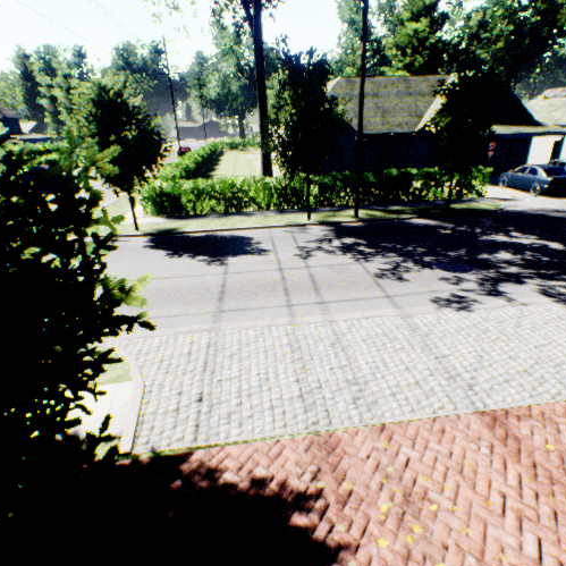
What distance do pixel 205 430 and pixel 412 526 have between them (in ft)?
10.6

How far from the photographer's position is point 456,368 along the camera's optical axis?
22.3 ft

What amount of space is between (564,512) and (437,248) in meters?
10.4

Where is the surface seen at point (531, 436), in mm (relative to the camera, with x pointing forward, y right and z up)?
(5186, 3636, -2247)

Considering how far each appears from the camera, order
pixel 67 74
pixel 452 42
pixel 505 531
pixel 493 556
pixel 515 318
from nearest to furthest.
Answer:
pixel 493 556, pixel 505 531, pixel 515 318, pixel 452 42, pixel 67 74

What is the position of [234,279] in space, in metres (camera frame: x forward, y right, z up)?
(11.36, -1.52, 0.09)

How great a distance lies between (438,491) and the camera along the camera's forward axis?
4.36 meters

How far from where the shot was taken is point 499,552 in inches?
141

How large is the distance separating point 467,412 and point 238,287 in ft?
22.5

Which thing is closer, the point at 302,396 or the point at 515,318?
the point at 302,396

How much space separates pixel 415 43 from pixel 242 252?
199 feet

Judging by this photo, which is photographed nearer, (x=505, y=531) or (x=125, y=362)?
(x=505, y=531)

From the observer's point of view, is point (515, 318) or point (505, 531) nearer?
point (505, 531)

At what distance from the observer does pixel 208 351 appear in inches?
304

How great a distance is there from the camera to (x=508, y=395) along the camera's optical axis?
241 inches

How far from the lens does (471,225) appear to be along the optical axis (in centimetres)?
1612

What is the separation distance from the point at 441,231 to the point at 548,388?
1013cm

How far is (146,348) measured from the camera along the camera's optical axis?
7.91 meters

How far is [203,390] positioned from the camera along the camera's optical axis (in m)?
6.54

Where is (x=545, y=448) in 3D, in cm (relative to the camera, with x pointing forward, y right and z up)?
(493, 365, -231)

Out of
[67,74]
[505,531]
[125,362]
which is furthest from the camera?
[67,74]

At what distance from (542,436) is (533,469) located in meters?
0.81

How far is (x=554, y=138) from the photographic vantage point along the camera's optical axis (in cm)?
3350
